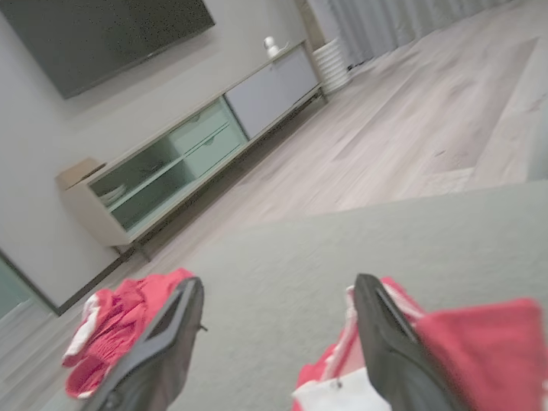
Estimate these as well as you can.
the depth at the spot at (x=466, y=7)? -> 3163 mm
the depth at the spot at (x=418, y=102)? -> 1922 mm
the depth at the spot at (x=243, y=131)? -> 2459 mm
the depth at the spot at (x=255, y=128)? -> 2523 mm
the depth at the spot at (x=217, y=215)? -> 2033 mm
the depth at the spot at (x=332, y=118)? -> 2604 mm
